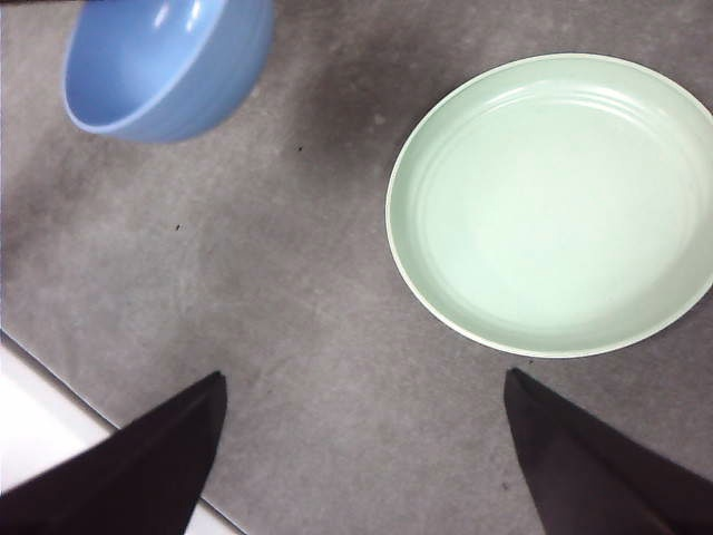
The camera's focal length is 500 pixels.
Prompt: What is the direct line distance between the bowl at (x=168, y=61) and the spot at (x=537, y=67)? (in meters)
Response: Roughly 0.238 m.

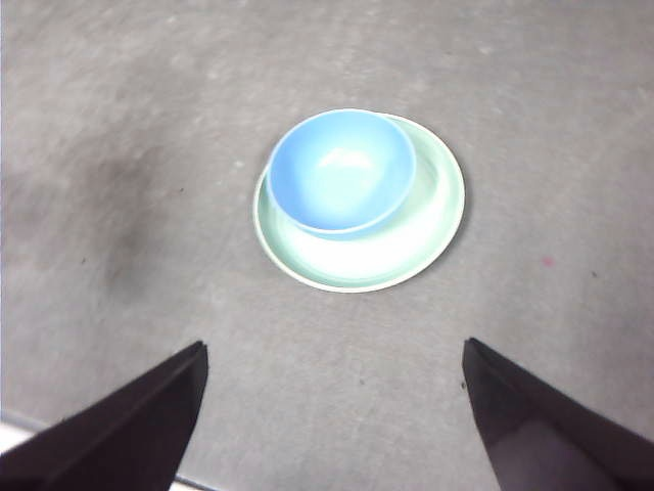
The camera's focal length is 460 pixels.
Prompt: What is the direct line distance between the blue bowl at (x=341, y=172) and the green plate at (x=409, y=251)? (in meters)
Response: Roughly 0.118 m.

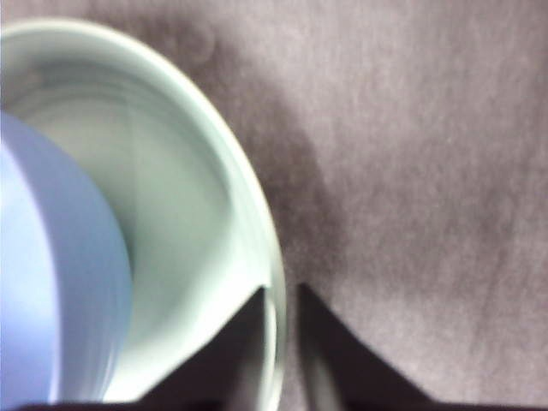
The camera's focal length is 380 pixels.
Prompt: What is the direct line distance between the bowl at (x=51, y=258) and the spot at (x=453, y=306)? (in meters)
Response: Roughly 0.122 m.

